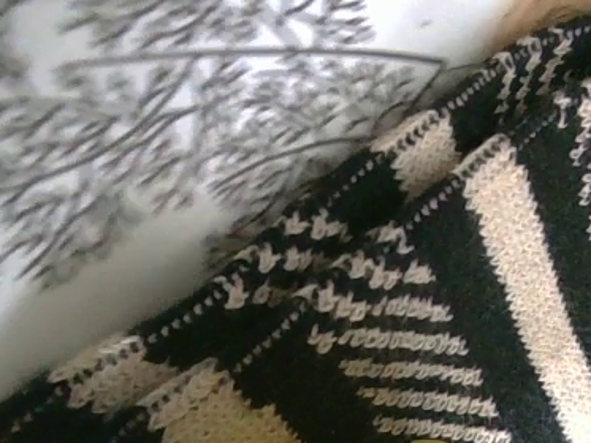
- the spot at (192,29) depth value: 7.0 cm
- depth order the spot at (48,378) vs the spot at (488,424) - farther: the spot at (488,424)
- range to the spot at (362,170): 8.0 cm
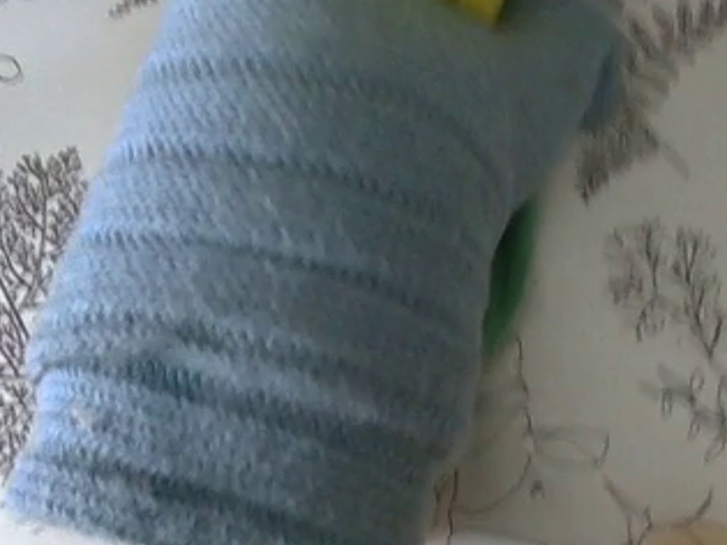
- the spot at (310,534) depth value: 8.8 cm
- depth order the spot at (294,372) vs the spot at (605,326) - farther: the spot at (605,326)
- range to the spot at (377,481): 9.2 cm
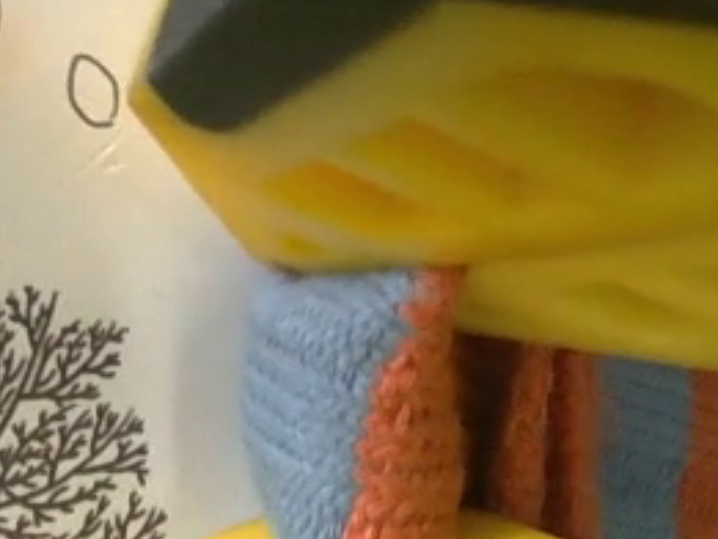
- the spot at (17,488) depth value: 9.2 cm
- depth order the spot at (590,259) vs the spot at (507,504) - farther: the spot at (507,504)
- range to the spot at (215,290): 9.9 cm
